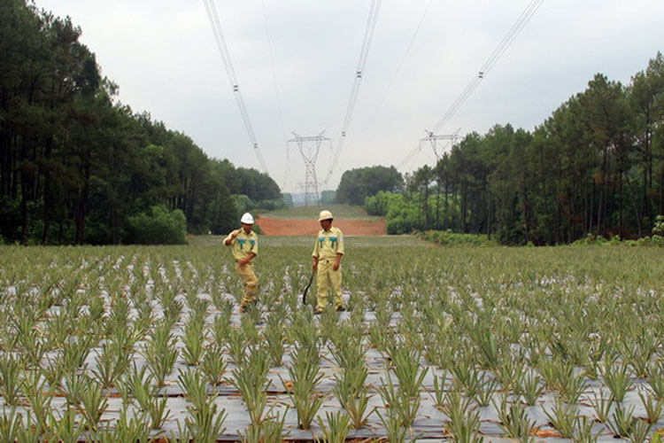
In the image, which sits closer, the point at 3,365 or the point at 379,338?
the point at 3,365

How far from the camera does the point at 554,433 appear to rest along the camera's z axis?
3344 millimetres

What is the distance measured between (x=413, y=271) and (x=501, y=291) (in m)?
4.53

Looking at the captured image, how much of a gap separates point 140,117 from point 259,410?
6649 cm

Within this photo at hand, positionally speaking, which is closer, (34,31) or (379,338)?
(379,338)

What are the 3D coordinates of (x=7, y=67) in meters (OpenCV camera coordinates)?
(-18.18, -8.60, 29.36)

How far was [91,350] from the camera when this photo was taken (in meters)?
5.60

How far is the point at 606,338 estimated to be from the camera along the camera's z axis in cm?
505

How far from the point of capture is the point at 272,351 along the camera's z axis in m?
5.20

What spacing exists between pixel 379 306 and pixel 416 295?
171 centimetres

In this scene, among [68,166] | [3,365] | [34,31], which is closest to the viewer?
[3,365]

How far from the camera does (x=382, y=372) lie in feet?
15.9

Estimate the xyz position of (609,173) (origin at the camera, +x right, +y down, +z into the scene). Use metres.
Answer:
(24.68, -4.29, 46.59)

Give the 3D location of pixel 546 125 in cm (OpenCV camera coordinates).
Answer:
(2282, -1021, 5572)

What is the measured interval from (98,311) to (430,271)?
31.8 ft

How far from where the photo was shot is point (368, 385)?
4.07 meters

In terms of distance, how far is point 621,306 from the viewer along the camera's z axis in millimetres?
7719

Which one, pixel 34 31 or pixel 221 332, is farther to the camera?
pixel 34 31

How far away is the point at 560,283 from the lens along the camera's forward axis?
12.2 metres

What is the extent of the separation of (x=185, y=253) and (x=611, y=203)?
43.3 meters

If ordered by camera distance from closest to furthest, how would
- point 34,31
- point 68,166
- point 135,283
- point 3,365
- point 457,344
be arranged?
point 3,365, point 457,344, point 135,283, point 34,31, point 68,166

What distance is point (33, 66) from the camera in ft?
104

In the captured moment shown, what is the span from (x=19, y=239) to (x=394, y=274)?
95.1 ft
